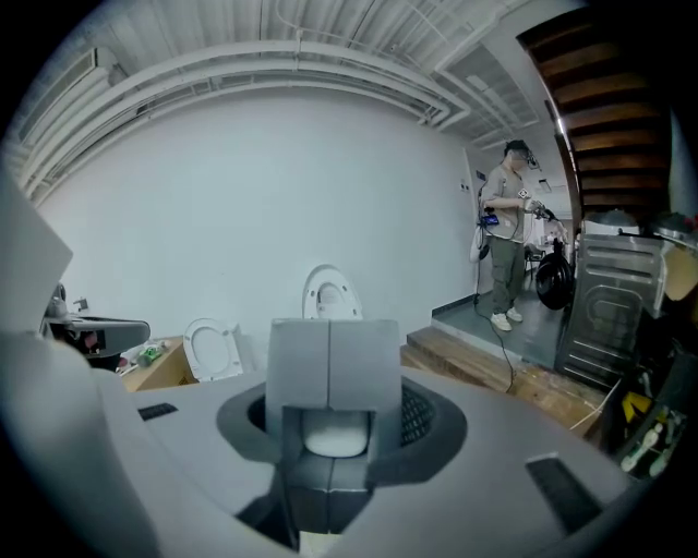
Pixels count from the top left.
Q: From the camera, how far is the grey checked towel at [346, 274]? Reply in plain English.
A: There isn't a grey checked towel in this view.
Q: Give me the range from the camera to the toilet lid at [331, 296]. Reply in plain English.
A: Estimated at 1177 mm.
